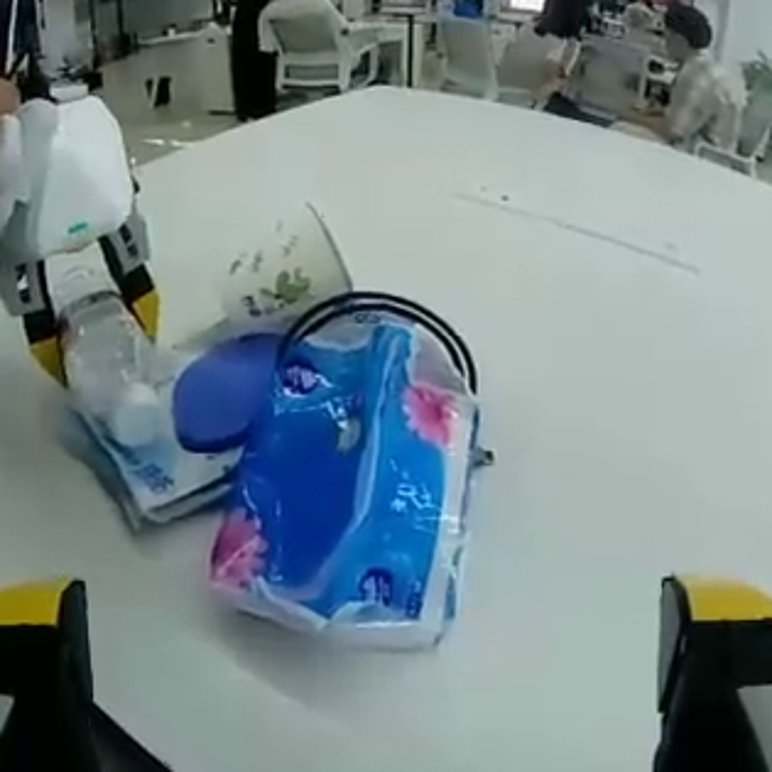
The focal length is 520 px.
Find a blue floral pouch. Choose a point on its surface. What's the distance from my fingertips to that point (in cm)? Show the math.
Where the fingertips would meet: pixel (412, 576), depth ~ 12.8 cm
Blue floral pouch: pixel (341, 533), depth ~ 19.6 cm
Ahead = object depth - fingertip depth = 19.6 - 12.8 = 6.8 cm
Right of the fingertips ~ -2.2 cm
Down from the fingertips ~ 1.1 cm
Total distance = sqrt(ahead**2 + right**2 + down**2) = sqrt(6.8**2 + (-2.2)**2 + 1.1**2) = 7.2 cm
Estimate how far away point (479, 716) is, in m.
0.175
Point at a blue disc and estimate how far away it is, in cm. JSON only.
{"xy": [221, 393], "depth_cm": 30.3}
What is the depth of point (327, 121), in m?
0.852
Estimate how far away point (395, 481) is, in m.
0.215
